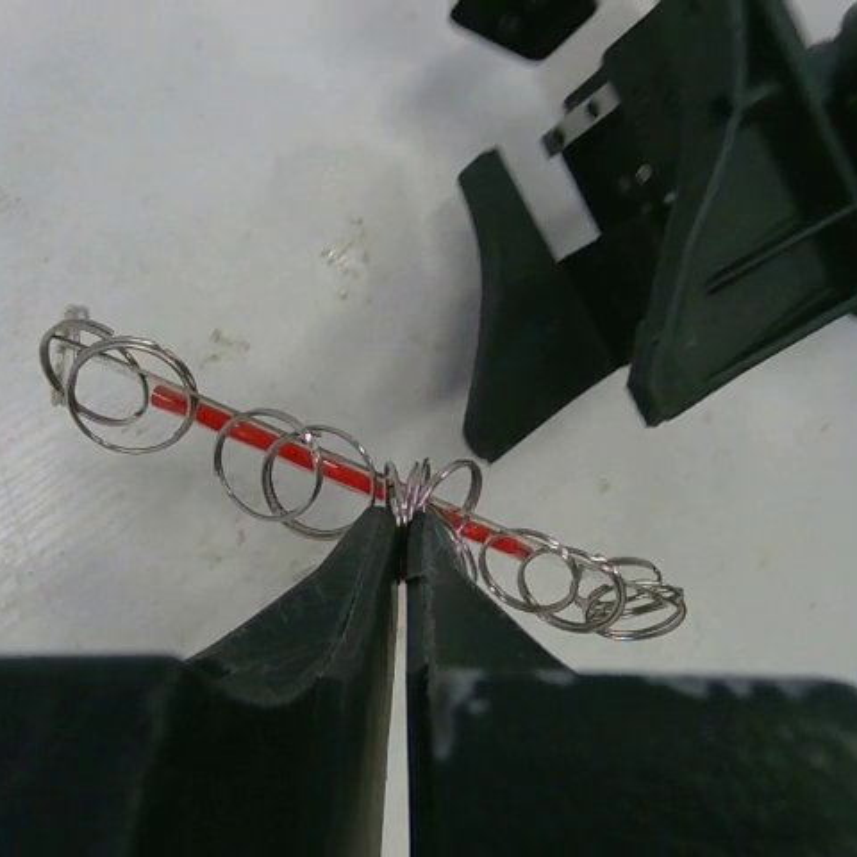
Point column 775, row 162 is 16.3 centimetres above the tabletop.
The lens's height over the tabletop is 30.1 centimetres.
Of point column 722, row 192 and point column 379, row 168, point column 722, row 192 is higher.
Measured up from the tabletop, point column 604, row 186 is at 8.6 centimetres.
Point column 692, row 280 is 15.7 centimetres above the tabletop.
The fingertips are 16.3 centimetres off the tabletop.
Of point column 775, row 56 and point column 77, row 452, point column 77, row 452 is lower.
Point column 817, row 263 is 16.1 centimetres above the tabletop.
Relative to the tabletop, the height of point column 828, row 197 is 16.9 centimetres.
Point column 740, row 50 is 17.1 centimetres above the tabletop.
